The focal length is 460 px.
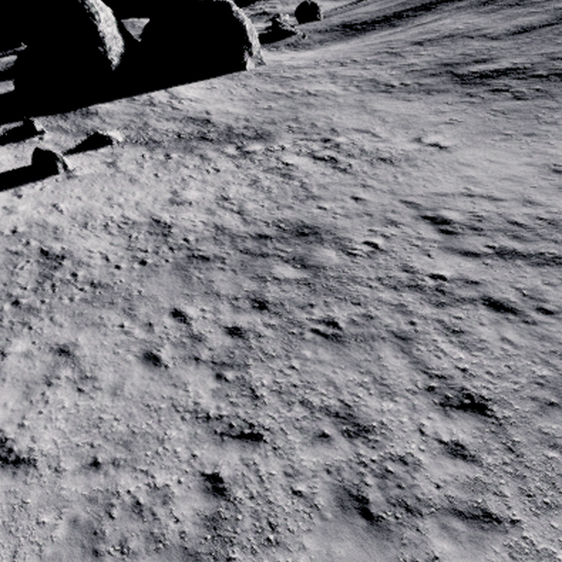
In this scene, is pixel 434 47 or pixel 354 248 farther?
pixel 434 47

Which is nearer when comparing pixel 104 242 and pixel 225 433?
pixel 225 433

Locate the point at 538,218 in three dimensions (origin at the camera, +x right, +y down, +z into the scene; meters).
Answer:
(7.82, -1.90, 13.21)

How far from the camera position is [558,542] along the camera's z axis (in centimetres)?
587

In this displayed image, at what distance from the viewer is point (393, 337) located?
32.8 ft

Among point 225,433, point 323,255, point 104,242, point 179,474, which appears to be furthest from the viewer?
point 104,242

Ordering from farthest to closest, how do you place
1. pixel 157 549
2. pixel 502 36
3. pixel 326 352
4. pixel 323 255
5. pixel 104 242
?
1. pixel 502 36
2. pixel 104 242
3. pixel 323 255
4. pixel 326 352
5. pixel 157 549

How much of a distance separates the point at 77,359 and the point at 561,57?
105 ft

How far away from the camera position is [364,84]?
105ft

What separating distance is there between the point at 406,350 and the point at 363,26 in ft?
269

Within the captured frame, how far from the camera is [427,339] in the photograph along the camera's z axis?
976cm

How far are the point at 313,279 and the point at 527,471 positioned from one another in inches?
283

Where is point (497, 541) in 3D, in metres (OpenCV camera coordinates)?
(3.04, 3.65, 6.05)

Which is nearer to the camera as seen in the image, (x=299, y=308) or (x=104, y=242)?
(x=299, y=308)

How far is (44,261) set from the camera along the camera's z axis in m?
15.5

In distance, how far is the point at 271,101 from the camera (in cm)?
3178

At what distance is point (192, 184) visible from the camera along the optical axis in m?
20.6

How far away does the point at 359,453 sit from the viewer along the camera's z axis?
766 centimetres

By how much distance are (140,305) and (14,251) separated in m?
6.49

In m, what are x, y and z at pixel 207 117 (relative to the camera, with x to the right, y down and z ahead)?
(-4.66, -10.58, 30.29)

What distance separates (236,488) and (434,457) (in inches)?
131

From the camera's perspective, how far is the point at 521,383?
826cm

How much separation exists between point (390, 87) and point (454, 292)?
23612 millimetres
